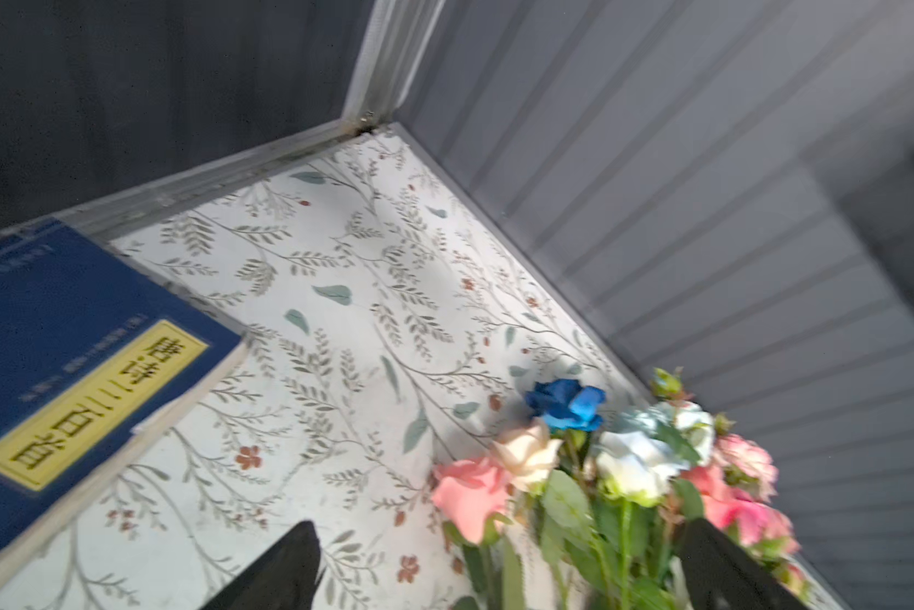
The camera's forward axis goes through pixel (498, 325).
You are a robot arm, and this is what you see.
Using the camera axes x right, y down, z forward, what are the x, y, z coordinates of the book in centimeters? (-22.2, 1.4, 20.3)
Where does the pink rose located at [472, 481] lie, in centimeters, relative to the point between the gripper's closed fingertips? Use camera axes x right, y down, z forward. (-1.9, 5.1, 17.2)
